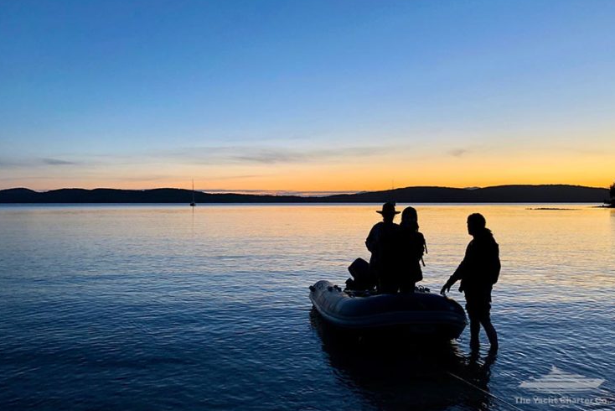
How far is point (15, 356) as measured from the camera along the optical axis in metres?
10.1

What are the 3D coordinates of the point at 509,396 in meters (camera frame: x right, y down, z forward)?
(3.33, 3.14, 8.19)

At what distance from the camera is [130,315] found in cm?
1386

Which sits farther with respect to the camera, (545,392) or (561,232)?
(561,232)

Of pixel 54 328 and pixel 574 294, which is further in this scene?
pixel 574 294

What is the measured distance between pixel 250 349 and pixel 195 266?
14.5m

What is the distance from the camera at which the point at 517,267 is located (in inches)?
936

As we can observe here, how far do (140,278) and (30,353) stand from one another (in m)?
10.2

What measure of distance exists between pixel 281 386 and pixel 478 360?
4141 mm

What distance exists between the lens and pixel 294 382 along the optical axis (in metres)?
8.91

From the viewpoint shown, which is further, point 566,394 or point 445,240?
point 445,240

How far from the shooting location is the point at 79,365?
9673mm

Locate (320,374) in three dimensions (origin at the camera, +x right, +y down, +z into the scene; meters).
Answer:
(0.24, 3.18, 9.32)

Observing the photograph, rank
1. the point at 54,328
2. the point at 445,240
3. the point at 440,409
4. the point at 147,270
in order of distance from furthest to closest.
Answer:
the point at 445,240 → the point at 147,270 → the point at 54,328 → the point at 440,409

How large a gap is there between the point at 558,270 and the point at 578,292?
19.1 ft

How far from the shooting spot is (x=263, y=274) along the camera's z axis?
21746mm

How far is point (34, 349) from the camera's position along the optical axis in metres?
10.7

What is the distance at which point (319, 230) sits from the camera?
176 feet

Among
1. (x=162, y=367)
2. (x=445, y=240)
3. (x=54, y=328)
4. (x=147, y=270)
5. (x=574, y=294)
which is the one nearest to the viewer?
(x=162, y=367)

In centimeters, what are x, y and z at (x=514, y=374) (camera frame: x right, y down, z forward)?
(382, 311, 917)

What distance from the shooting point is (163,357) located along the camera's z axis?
1021 centimetres

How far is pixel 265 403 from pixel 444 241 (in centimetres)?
3310

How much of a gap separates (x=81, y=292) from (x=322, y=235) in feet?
99.4
